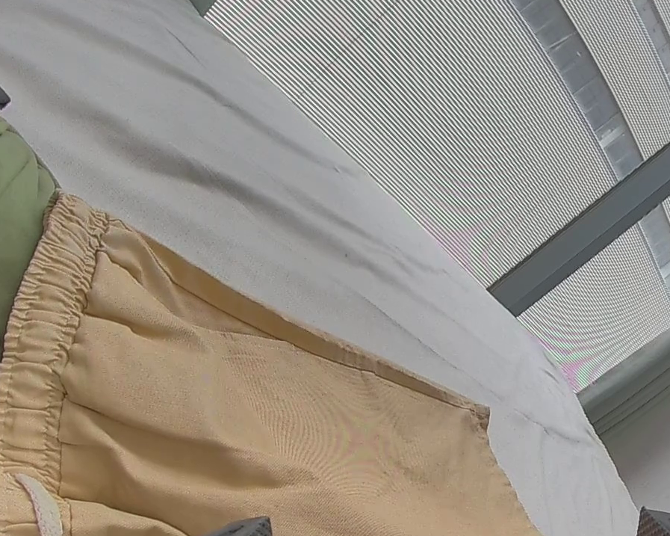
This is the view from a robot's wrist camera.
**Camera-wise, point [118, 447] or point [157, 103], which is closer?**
point [118, 447]

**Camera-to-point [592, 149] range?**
roughly 109.8 centimeters

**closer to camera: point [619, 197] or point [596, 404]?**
point [619, 197]

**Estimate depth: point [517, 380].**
roughly 72.3 centimeters

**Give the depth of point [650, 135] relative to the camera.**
roughly 102.9 centimeters

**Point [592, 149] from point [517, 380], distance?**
roughly 89.2 centimeters

